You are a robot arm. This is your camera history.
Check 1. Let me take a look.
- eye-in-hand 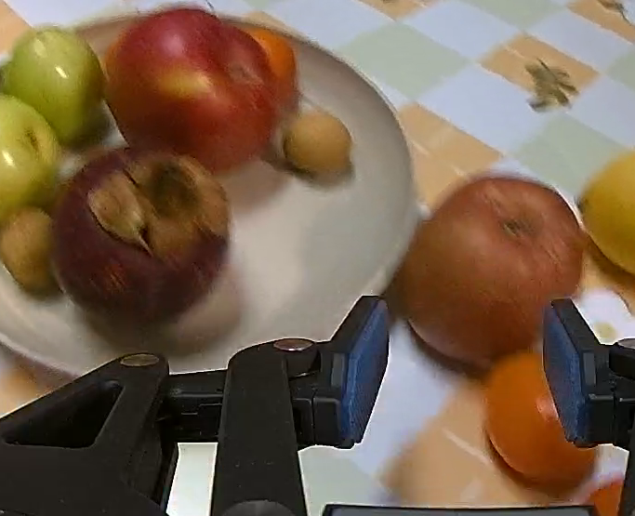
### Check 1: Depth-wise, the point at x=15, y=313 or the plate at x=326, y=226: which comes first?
Looks like the point at x=15, y=313.

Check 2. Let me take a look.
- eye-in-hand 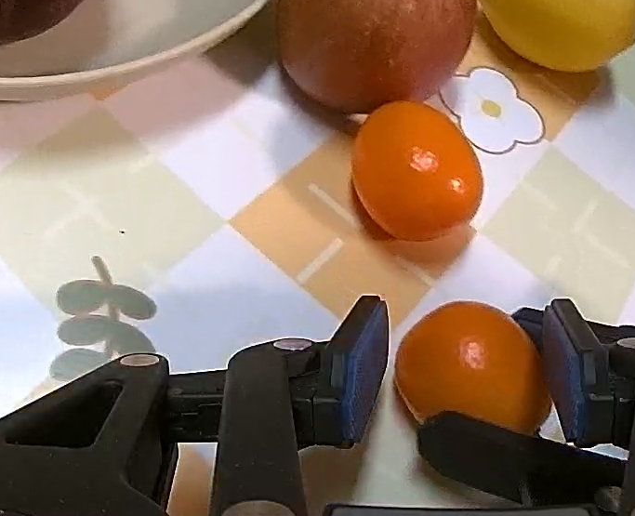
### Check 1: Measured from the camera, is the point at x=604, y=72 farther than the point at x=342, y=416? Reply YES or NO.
YES

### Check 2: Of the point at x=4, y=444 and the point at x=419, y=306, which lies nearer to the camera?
The point at x=4, y=444 is nearer.

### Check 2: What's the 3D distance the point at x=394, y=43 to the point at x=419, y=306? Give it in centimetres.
They're about 8 centimeters apart.

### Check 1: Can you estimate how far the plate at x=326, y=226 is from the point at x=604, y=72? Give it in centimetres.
Just about 21 centimeters.

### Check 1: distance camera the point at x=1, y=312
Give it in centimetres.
Depth: 22 centimeters.

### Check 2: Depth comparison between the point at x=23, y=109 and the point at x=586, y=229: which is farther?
The point at x=586, y=229 is deeper.

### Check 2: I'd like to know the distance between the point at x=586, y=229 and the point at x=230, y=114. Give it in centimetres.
Around 13 centimeters, point to point.

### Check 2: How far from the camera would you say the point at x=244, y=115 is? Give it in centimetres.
It's 21 centimeters away.

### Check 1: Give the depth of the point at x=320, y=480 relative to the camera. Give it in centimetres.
Around 21 centimeters.

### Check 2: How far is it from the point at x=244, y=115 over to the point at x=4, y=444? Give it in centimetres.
They're about 15 centimeters apart.

